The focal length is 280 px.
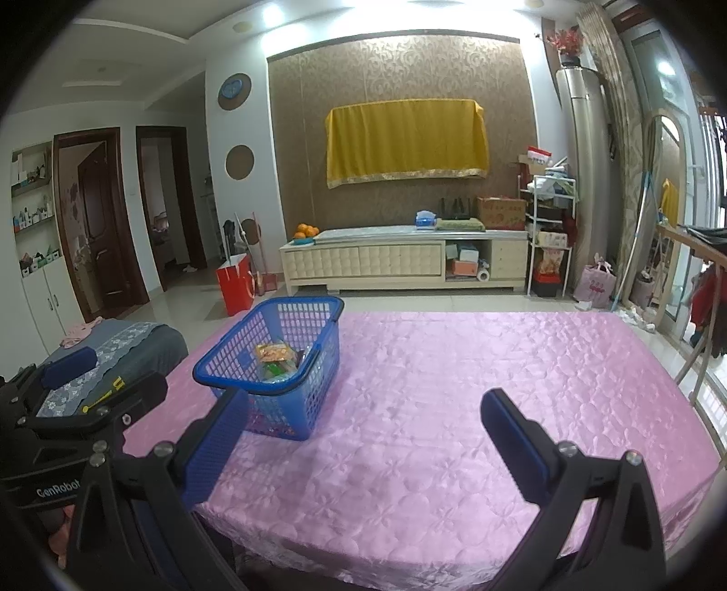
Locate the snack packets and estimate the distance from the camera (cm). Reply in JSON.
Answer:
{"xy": [272, 357], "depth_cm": 43.4}

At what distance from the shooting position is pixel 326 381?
1.412 feet

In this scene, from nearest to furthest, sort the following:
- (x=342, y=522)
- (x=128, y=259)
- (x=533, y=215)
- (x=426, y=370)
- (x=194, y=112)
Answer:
(x=342, y=522), (x=426, y=370), (x=533, y=215), (x=128, y=259), (x=194, y=112)

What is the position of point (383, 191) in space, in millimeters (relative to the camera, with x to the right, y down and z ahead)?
(138, -866, 1913)

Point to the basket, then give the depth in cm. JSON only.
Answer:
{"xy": [227, 358], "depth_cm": 40.6}

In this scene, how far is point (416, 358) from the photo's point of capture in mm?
521

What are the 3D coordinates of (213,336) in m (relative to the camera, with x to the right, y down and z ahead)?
(-0.411, 0.073, 0.677)

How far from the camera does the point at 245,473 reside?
30.8 cm

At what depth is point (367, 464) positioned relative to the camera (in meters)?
0.321

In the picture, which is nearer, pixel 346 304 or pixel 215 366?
pixel 215 366

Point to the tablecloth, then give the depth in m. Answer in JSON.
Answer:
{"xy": [454, 386], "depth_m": 0.440}

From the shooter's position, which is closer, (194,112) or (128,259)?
(128,259)

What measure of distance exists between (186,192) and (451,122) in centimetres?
324.4

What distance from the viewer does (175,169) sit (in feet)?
8.959

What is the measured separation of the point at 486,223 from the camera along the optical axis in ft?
5.358

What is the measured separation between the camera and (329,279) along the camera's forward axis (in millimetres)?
1918

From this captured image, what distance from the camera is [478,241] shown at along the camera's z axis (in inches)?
67.07

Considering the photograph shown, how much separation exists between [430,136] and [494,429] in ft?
6.564

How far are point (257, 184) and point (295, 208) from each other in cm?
39.3

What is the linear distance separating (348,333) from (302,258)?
137.0 centimetres
